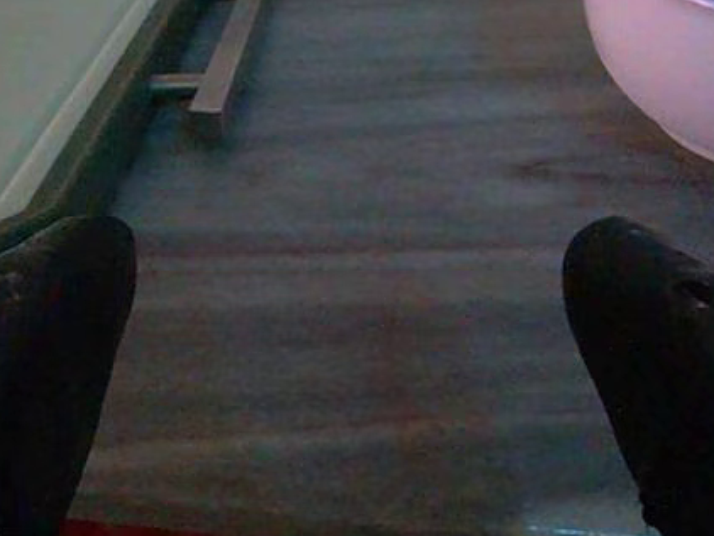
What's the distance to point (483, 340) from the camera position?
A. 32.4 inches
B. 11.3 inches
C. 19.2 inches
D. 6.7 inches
D

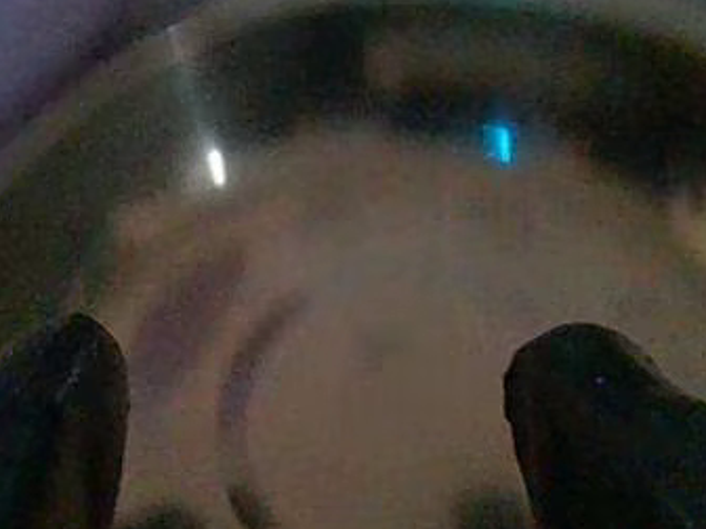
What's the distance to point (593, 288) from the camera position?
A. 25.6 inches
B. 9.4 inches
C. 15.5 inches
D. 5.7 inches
D

